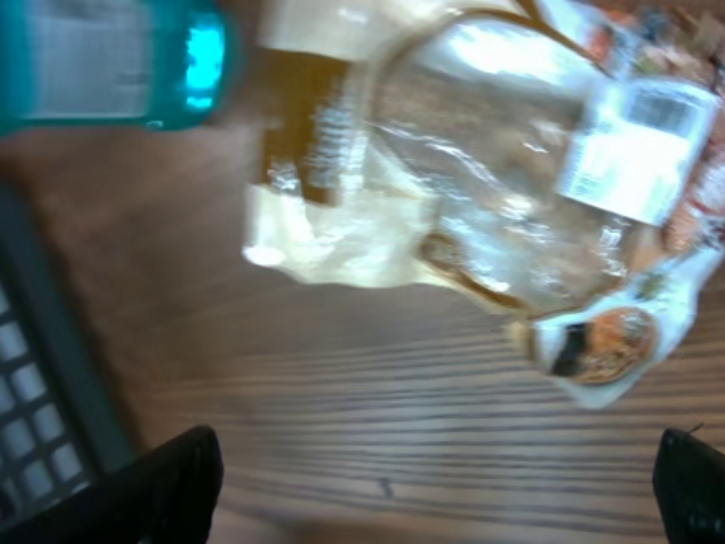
Would the green-lidded bottle at 68,61 have to move rightward in the image to sit directly above or below the printed label at 648,118?
[a] yes [b] no
-> [a] yes
Switching this landscape shot to portrait by rotating it 90 degrees to the left, is the green-lidded bottle at 68,61 below or above the printed label at 648,118?
[a] above [b] below
-> [b] below
